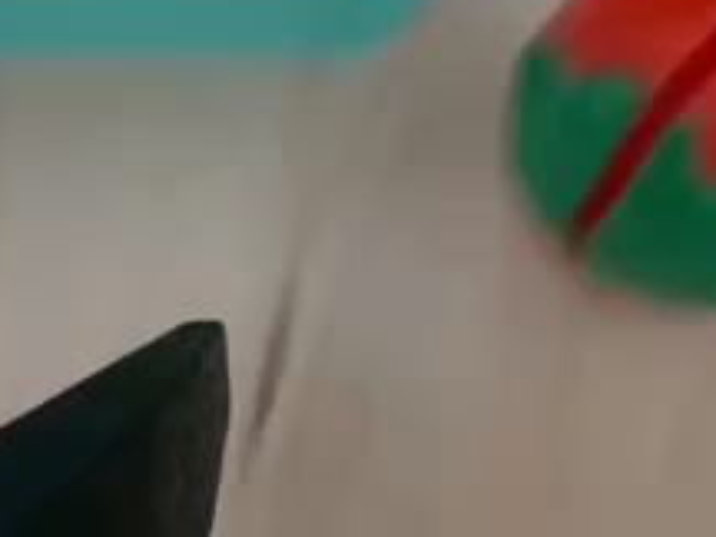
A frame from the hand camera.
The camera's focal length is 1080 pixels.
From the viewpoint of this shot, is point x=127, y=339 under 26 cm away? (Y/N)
Y
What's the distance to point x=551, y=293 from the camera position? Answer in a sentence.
I'd say 15.6 cm.
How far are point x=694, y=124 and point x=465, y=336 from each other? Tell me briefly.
Best guess: 5.2 cm.
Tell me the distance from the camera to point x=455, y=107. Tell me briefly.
16.0 cm, roughly.
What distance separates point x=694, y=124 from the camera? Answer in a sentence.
Point x=694, y=124 sits about 11.8 cm away.
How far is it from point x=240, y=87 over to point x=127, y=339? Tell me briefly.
Roughly 4.1 cm.
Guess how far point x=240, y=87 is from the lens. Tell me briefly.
About 16.4 cm from the camera.
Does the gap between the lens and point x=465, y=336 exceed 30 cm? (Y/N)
N
